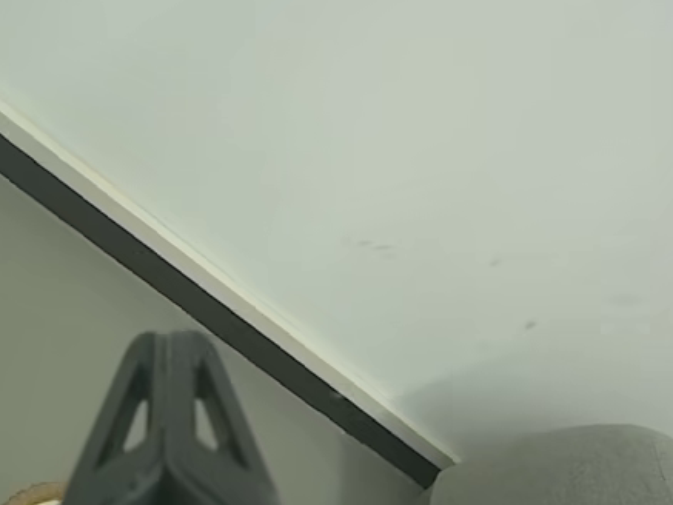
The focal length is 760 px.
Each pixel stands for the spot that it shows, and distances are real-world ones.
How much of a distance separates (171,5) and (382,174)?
24.6 cm

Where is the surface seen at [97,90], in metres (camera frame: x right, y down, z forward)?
(-0.217, -0.152, 0.677)

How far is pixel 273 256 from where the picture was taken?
78.6 cm

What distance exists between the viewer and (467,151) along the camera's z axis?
2.376 ft

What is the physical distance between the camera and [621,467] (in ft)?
2.329

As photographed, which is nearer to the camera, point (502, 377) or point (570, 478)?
point (570, 478)

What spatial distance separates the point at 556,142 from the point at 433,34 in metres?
0.150

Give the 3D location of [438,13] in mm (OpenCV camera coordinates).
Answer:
(78, -191, 653)

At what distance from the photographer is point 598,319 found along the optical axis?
0.834 m

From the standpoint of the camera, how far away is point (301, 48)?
26.16 inches

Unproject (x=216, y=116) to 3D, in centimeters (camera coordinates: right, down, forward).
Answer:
(-11.0, -12.6, 69.7)

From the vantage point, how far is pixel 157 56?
0.662m

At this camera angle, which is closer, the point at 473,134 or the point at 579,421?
the point at 473,134

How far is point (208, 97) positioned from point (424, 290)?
0.986 ft

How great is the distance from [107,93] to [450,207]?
0.340 m

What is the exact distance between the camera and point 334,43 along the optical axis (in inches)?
26.10

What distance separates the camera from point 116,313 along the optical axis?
0.749 m

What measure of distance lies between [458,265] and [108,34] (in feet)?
1.330

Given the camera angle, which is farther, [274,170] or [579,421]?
[579,421]

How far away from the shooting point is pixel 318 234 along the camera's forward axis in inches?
30.36

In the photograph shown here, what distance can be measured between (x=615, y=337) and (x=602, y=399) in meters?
0.090
